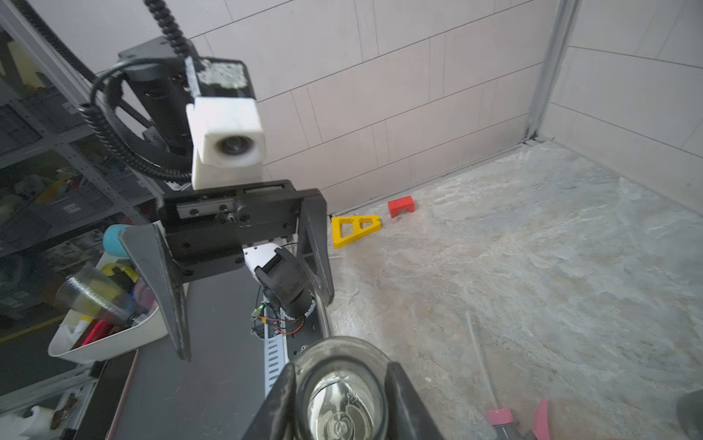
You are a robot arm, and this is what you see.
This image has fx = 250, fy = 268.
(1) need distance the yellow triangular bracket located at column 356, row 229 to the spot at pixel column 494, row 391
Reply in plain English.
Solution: The distance of the yellow triangular bracket located at column 356, row 229 from the spot at pixel column 494, row 391 is about 39.4cm.
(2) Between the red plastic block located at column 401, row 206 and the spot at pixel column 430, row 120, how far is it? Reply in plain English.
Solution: In the real scene, the spot at pixel column 430, row 120 and the red plastic block located at column 401, row 206 are separated by 23.9cm, point to point.
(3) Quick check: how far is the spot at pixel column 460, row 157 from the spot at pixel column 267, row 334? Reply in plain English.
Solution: From the spot at pixel column 460, row 157 to the spot at pixel column 267, row 334 it is 70.5cm.
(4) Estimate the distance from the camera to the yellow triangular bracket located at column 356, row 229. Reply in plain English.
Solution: The range from the camera to the yellow triangular bracket located at column 356, row 229 is 62.6cm.
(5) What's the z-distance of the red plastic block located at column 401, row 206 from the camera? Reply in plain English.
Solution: Seen from the camera, the red plastic block located at column 401, row 206 lies at a depth of 62.5cm.
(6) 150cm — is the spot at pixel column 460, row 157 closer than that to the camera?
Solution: Yes
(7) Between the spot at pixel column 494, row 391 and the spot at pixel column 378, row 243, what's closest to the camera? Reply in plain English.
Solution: The nearer to the camera, of the spot at pixel column 494, row 391 and the spot at pixel column 378, row 243, is the spot at pixel column 494, row 391.
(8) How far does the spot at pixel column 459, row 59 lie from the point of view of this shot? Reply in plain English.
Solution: The spot at pixel column 459, row 59 appears at a camera distance of 58.2cm.
